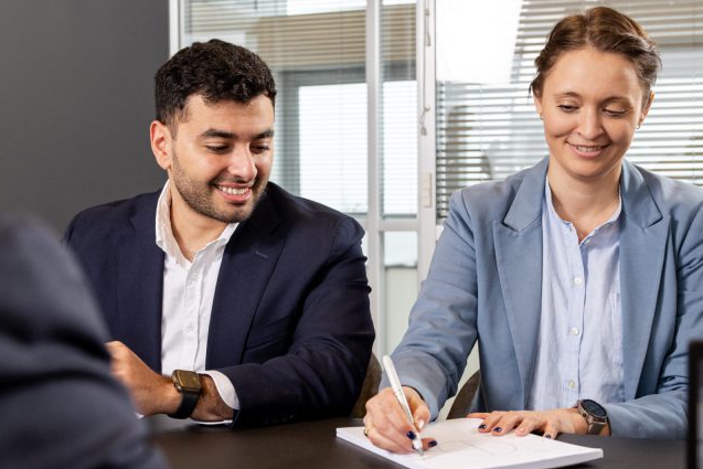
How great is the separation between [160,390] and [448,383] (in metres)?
0.67

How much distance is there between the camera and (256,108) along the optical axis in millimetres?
2460

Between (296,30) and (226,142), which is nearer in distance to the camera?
(226,142)

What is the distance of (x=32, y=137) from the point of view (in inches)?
171

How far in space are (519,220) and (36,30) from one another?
2.85 meters

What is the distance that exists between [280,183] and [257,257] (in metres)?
3.01

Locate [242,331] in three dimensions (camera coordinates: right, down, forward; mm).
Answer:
(-242, 215, 2257)

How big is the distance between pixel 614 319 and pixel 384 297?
2.80 metres

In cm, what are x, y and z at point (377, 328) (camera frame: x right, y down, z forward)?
(13, 45, 494)

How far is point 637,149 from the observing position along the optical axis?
452 centimetres

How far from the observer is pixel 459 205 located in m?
2.35

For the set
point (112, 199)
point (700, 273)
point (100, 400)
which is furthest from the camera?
point (112, 199)

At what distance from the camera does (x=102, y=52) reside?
4667 mm

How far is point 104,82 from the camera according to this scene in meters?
4.66

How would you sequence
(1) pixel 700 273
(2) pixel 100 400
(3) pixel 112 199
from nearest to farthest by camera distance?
(2) pixel 100 400 → (1) pixel 700 273 → (3) pixel 112 199

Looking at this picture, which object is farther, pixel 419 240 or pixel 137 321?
pixel 419 240

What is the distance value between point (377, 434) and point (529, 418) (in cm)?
29

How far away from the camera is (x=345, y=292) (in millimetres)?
2291

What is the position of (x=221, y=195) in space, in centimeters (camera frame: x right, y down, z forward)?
(-30, -9, 238)

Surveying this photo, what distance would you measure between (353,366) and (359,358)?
0.04 metres

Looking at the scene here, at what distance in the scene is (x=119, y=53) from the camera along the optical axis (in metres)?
4.76

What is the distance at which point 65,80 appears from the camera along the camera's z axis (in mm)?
4492

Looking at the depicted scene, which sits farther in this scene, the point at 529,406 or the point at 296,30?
the point at 296,30
